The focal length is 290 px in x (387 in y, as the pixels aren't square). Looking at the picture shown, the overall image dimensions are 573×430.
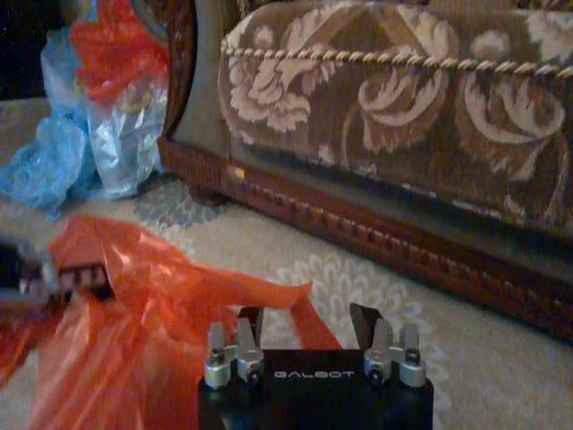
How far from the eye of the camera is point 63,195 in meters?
0.863

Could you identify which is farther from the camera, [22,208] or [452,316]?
[22,208]

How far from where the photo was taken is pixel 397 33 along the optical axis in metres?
0.476

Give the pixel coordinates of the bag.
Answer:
[178,287]

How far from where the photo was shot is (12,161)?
3.021 feet

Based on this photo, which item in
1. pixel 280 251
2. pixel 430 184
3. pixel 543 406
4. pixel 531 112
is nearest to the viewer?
pixel 531 112

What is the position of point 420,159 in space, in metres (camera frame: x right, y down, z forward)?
(0.219, -0.077, 0.486)

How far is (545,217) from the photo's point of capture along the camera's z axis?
0.427 m

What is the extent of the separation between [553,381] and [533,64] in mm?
489

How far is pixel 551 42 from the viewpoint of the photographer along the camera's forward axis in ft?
1.317

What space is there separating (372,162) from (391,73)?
0.115m

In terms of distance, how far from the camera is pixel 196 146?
0.844 m

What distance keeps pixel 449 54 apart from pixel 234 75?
39.9 centimetres

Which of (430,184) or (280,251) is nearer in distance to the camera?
(430,184)

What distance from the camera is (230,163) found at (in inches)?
31.70

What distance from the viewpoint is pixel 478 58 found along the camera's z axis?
426 millimetres

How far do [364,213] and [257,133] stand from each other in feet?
0.921

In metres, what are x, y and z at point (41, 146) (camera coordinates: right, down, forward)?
(-0.782, -0.174, 0.908)
